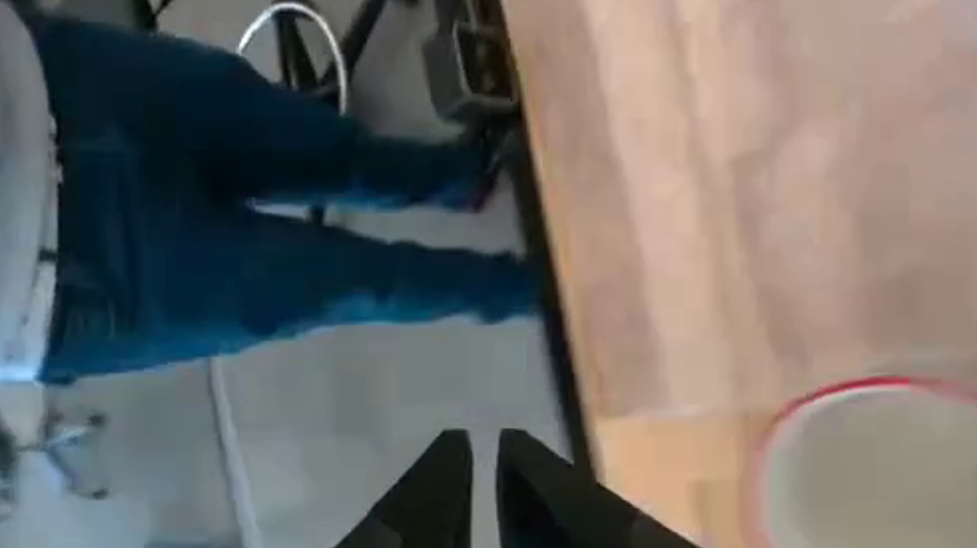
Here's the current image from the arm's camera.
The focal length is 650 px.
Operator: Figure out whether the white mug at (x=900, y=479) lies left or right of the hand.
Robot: Right.
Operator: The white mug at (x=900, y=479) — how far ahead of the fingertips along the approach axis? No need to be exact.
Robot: It's 5 inches.
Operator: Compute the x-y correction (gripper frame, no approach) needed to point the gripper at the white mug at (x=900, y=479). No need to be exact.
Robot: It's 7 inches to the right and 4 inches down in the gripper's frame.
